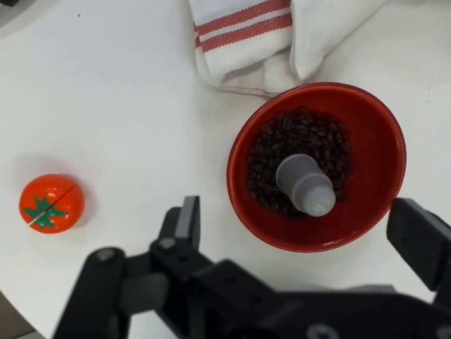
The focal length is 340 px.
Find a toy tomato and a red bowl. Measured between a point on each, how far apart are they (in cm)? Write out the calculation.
Toy tomato: at (51, 203), depth ≈ 32.7 cm
Red bowl: at (314, 234), depth ≈ 35.4 cm
Gap across the image ≈ 25.9 cm
Depth gap = 35.4 − 32.7 = 2.7 cm
Straight-line distance = √(gap across the image² + depth gap²) = √(25.9² + 2.7²) = 26.0 cm
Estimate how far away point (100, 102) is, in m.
0.338
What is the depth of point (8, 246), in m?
0.388
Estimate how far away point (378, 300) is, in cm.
9.4
